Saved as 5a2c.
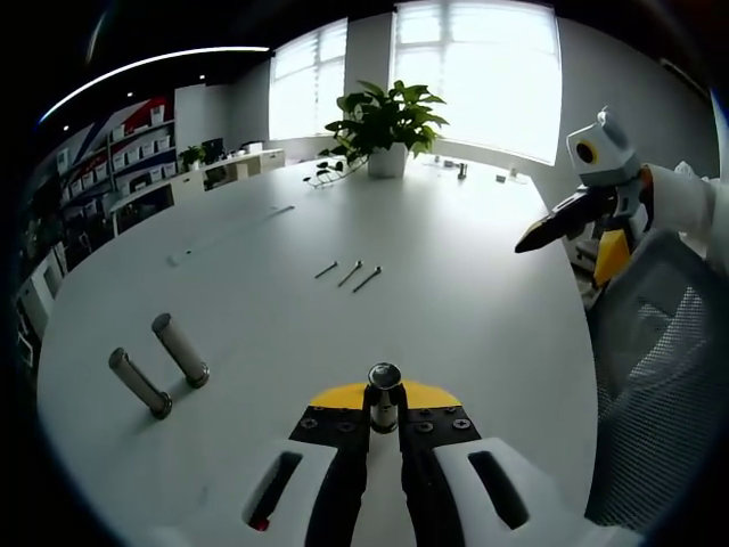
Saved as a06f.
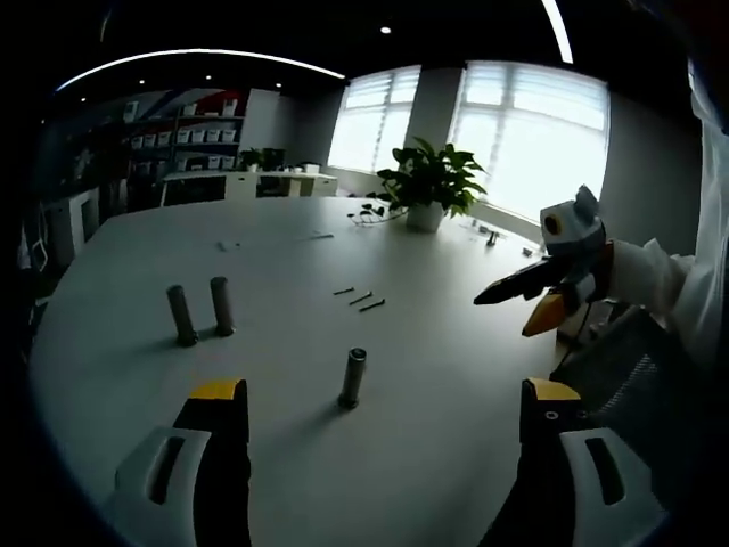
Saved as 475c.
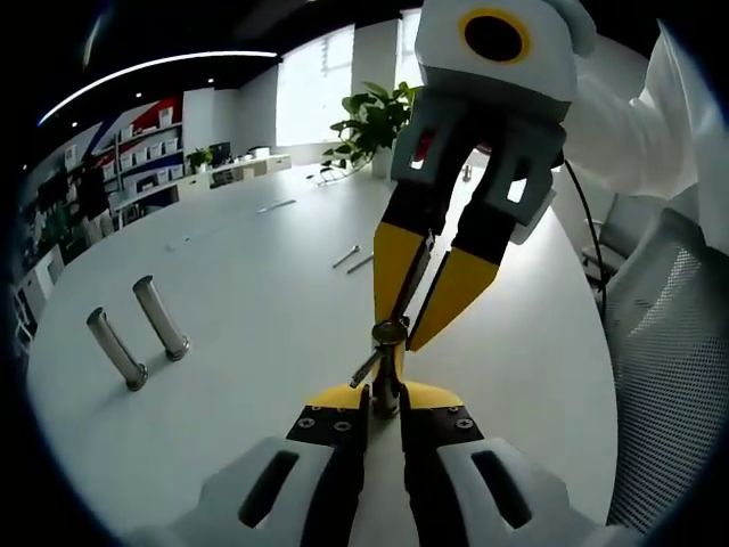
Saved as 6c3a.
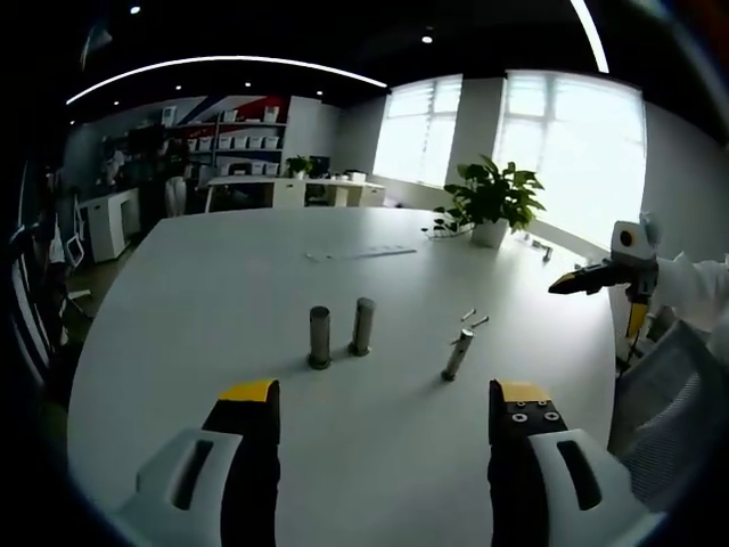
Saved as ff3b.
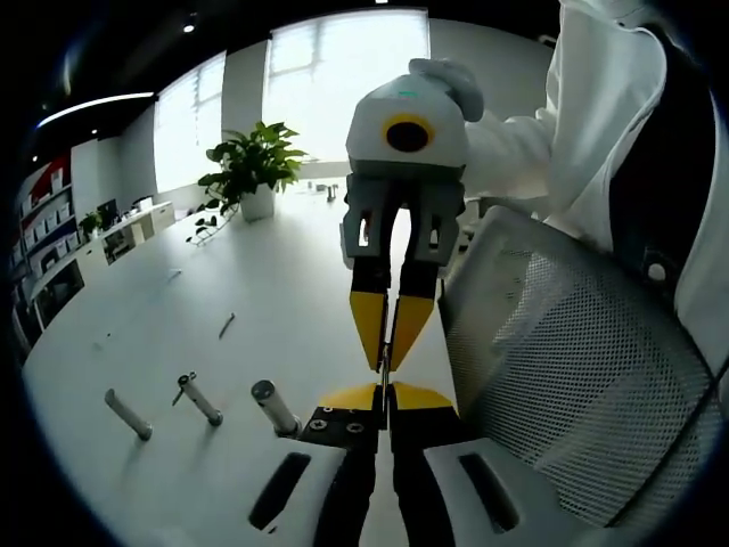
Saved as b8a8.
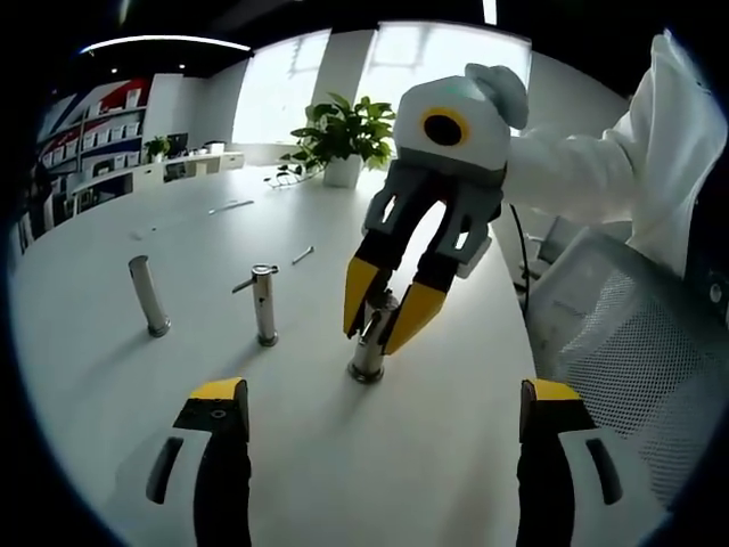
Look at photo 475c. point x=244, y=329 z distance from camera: 16.7 cm
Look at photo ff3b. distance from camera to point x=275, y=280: 40.2 cm
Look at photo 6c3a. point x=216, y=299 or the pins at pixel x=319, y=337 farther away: point x=216, y=299
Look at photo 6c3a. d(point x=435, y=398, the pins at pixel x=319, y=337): 13.1 cm
